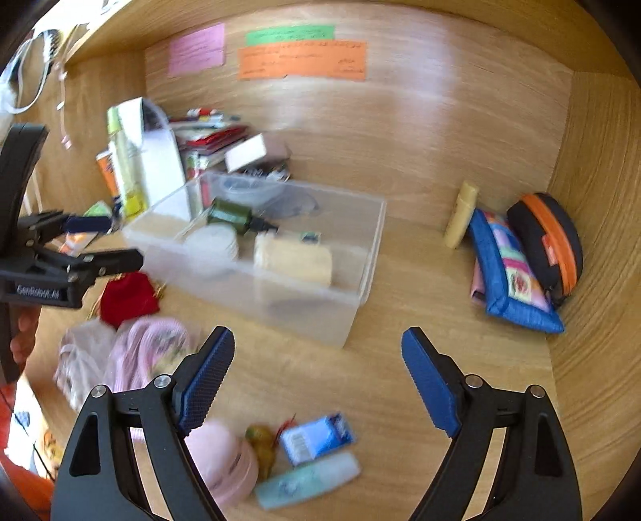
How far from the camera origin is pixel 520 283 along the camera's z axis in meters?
0.194

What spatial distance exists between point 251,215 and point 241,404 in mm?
226

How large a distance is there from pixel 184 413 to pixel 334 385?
5.86 inches

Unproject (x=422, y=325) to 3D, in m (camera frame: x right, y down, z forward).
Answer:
(0.107, 0.060, 0.231)

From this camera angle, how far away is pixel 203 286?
22.1 centimetres

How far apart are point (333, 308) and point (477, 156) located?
12.13 inches

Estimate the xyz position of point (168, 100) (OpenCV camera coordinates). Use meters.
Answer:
(-0.307, -0.344, 0.359)

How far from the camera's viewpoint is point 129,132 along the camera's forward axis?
25.5cm

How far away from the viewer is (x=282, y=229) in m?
0.342

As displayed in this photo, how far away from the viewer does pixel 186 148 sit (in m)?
0.297

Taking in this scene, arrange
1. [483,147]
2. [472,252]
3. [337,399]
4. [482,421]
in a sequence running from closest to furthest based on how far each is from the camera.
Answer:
[482,421] → [337,399] → [483,147] → [472,252]

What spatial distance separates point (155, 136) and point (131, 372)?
32.3cm

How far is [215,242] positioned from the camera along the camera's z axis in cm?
26.2

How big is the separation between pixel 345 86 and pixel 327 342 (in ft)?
1.089

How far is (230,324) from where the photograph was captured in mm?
224

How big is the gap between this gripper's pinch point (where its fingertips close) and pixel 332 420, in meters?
0.081

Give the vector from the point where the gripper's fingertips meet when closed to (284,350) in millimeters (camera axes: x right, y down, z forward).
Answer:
(-29, 37, 78)

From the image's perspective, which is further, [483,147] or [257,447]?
[483,147]

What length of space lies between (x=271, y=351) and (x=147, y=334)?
113 mm

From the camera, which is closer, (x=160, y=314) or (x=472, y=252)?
(x=160, y=314)

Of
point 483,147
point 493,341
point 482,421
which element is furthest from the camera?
point 483,147

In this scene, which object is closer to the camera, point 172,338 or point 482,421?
point 482,421

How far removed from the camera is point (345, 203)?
286mm

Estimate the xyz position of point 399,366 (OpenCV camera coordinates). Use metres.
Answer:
(0.073, 0.088, 0.197)

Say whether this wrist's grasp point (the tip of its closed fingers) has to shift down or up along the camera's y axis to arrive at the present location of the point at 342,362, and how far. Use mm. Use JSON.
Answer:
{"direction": "down", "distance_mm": 46}

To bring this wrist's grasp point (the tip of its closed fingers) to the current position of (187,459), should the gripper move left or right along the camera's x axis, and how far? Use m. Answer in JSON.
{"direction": "left", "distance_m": 0.033}

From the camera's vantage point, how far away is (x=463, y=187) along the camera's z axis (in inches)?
11.02
